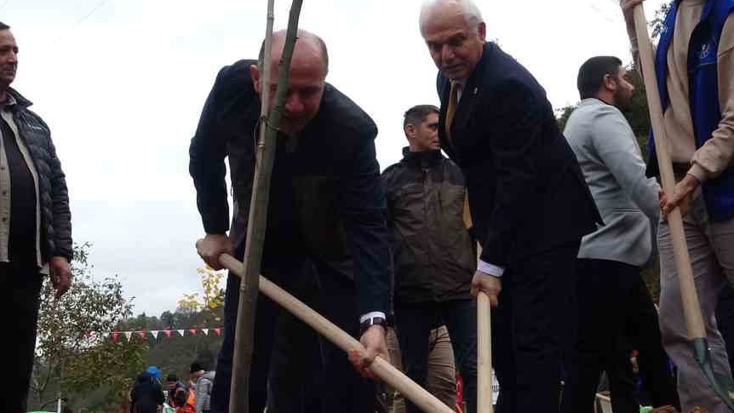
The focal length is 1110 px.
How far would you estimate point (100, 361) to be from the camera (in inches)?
1145

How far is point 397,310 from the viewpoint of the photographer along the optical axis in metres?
6.49

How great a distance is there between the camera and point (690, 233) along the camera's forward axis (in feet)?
14.3

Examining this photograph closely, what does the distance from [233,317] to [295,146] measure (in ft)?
2.56

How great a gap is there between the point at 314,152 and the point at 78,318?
86.6 ft

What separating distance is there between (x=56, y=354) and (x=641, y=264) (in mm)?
26099

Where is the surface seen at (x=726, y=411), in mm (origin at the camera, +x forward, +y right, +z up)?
(4185, 1347, -769)

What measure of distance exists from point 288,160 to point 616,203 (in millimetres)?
1796

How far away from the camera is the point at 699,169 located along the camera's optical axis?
13.4 ft

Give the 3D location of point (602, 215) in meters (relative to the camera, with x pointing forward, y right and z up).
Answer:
(5.46, 1.15, -0.04)

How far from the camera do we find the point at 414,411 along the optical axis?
6.54 m

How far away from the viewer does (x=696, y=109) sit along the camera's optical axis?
4.40m

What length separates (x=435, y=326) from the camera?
21.9 ft

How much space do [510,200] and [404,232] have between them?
227 centimetres

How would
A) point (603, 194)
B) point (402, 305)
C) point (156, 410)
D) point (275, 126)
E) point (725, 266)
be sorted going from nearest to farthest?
1. point (275, 126)
2. point (725, 266)
3. point (603, 194)
4. point (402, 305)
5. point (156, 410)

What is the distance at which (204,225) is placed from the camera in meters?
4.62

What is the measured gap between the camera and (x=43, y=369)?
32.6 m

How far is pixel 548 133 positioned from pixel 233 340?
1576 mm

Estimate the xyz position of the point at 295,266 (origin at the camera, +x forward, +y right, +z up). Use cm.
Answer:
(460, -30, -25)

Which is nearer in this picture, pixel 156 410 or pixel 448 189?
pixel 448 189

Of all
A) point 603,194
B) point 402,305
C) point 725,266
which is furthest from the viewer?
point 402,305

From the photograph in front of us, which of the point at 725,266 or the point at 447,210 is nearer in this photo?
the point at 725,266
